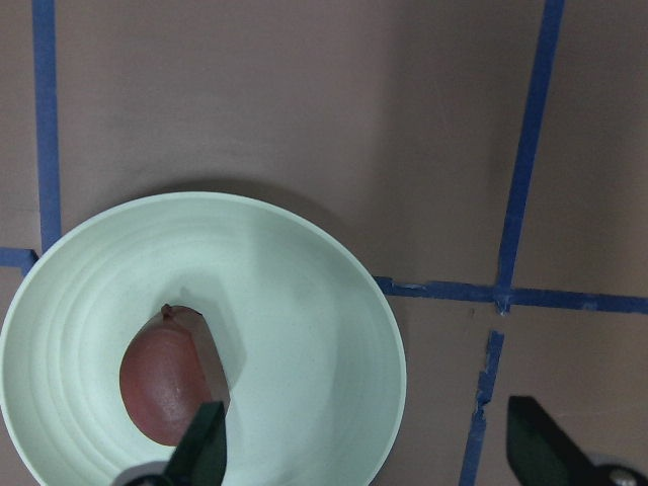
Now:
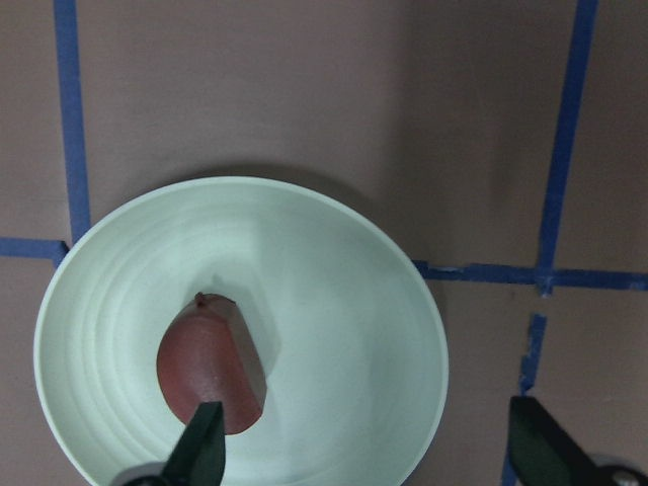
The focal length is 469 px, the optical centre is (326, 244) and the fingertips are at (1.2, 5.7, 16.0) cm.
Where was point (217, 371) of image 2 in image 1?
[180, 383]
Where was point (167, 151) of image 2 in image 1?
[140, 164]
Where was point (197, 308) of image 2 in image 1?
[163, 320]
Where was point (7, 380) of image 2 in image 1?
out of view
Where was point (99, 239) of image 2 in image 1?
[69, 249]
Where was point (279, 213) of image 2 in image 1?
[248, 228]
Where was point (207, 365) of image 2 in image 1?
[169, 376]
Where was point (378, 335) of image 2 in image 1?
[341, 349]
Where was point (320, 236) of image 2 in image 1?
[287, 251]
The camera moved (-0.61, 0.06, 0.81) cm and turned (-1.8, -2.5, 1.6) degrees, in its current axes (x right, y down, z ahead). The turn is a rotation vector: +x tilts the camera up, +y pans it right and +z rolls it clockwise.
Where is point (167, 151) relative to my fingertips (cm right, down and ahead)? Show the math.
Match in image 1: (140, 164)
Lens distortion: small
Corrected for the turn = (140, 164) rotated by (1.8, 2.5, -1.6) degrees = (160, 155)
Parallax in x = 160 - 167 = -7 px, too small to triangulate
Depth ~ 22.7 cm
Right of the camera = (x - centre x) * depth / focal length = (167 - 326) * 22.7 / 469 = -7.7 cm
Down from the camera = (y - centre y) * depth / focal length = (151 - 244) * 22.7 / 469 = -4.5 cm
Offset = (right, down, depth) - fingertips = (-7.7, -4.5, 22.7) - (1.2, 5.7, 16.0) = (-8.9, -10.2, 6.7) cm
Between the fingers? no
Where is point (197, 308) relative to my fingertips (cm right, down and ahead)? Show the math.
Match in image 1: (163, 320)
Lens distortion: small
Corrected for the turn = (163, 320) rotated by (1.8, 2.5, -1.6) degrees = (188, 308)
Parallax in x = 188 - 197 = -9 px, too small to triangulate
Depth ~ 21.6 cm
Right of the camera = (x - centre x) * depth / focal length = (197 - 326) * 21.6 / 469 = -5.9 cm
Down from the camera = (y - centre y) * depth / focal length = (308 - 244) * 21.6 / 469 = 2.9 cm
Offset = (right, down, depth) - fingertips = (-5.9, 2.9, 21.6) - (1.2, 5.7, 16.0) = (-7.1, -2.8, 5.6) cm
Between the fingers? no
